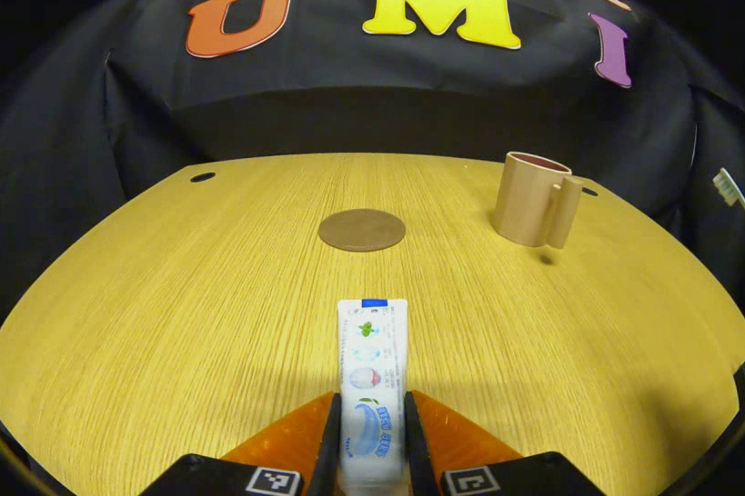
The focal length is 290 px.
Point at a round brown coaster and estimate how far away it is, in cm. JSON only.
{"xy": [361, 230], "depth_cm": 29.5}
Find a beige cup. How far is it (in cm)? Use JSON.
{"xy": [532, 210], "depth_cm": 25.6}
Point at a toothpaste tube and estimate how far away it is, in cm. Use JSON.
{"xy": [372, 382], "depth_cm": 12.6}
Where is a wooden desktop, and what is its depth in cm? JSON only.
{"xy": [179, 310], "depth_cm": 19.3}
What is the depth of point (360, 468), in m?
0.098
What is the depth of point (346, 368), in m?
0.130
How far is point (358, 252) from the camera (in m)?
0.264
